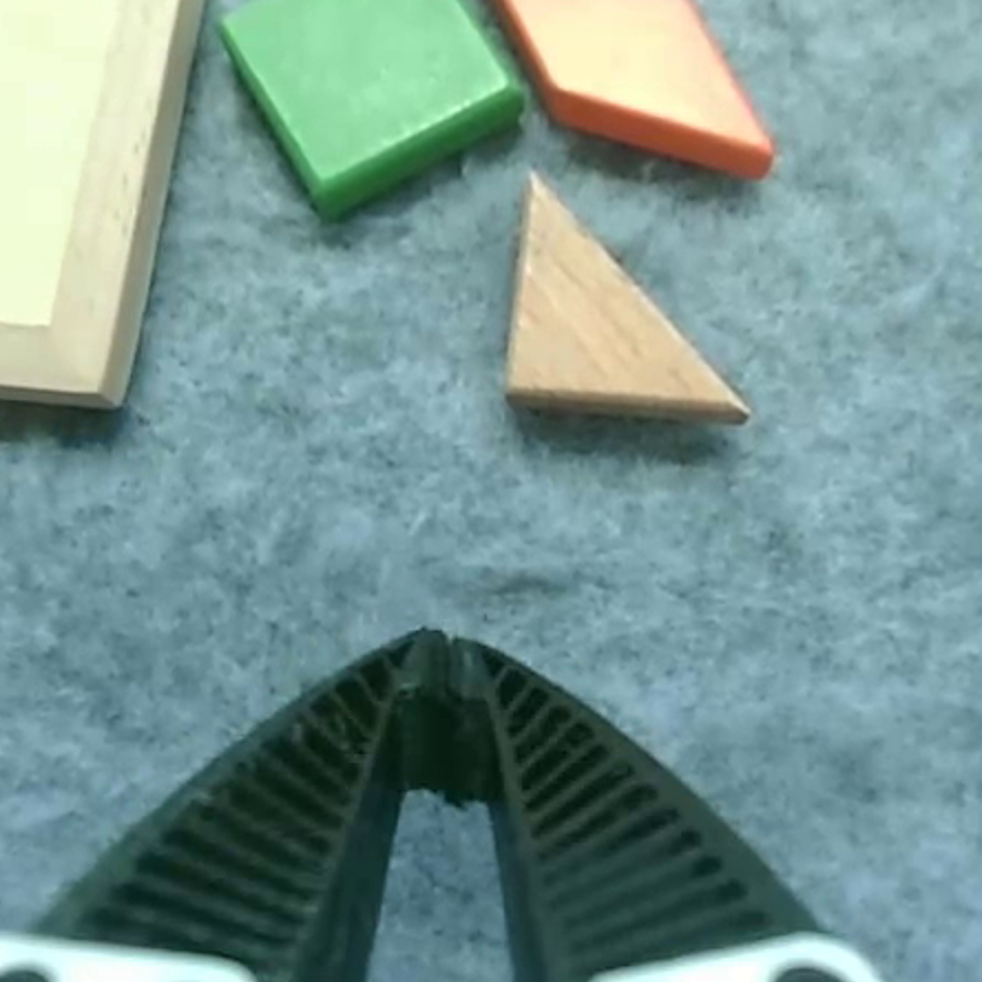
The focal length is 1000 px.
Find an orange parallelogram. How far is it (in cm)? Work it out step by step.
Pixel: (618, 47)
Endpoints: (540, 99), (696, 11)
Span in the image = √((696 - 540)² + (99 - 11)²) = 179 px
Physical span ≈ 2.8 cm
Distance from the camera = focal length · physical span / span in the image = 1000 · 2.8 / 179 = 15.6 cm
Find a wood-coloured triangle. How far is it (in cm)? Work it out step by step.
Pixel: (596, 328)
Endpoints: (520, 404), (642, 293)
Span in the image = √((642 - 520)² + (404 - 293)²) = 165 px
Physical span ≈ 2.4 cm
Distance from the camera = focal length · physical span / span in the image = 1000 · 2.4 / 165 = 14.5 cm
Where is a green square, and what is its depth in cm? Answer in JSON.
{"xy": [370, 71], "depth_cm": 15.3}
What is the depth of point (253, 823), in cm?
9.1
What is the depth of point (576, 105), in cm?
15.4
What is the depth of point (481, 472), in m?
0.150
